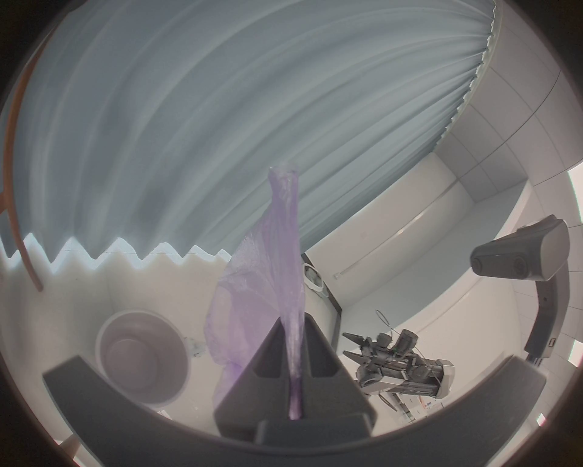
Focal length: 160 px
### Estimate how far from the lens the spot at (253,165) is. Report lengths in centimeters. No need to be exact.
approximately 53 centimeters

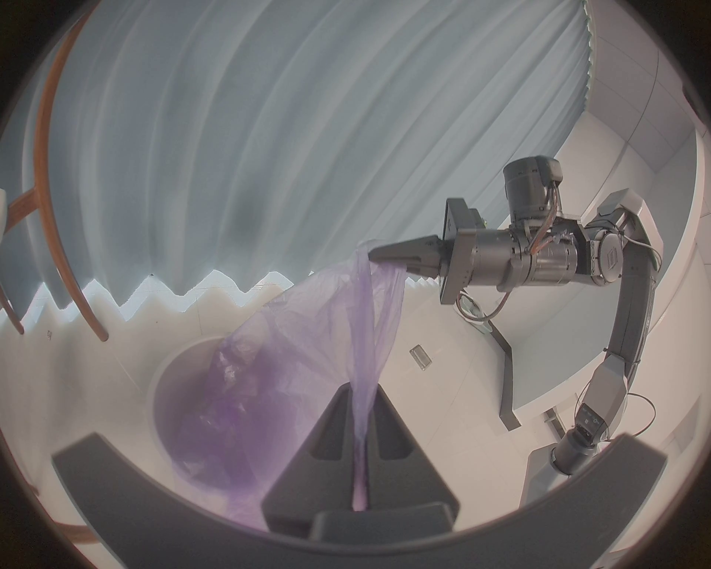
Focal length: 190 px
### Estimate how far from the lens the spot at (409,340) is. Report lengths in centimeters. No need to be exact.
approximately 90 centimeters

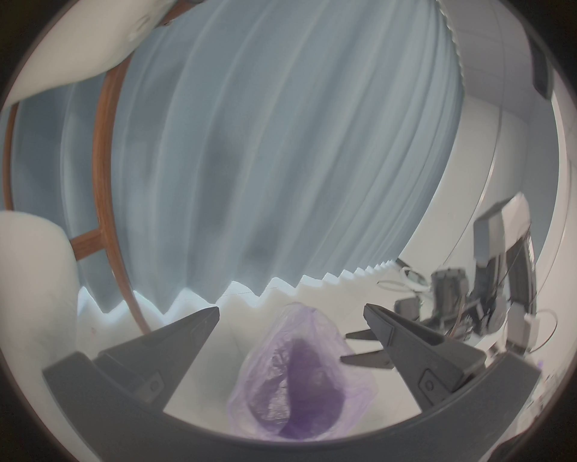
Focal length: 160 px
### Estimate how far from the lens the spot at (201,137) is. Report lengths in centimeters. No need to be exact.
approximately 28 centimeters

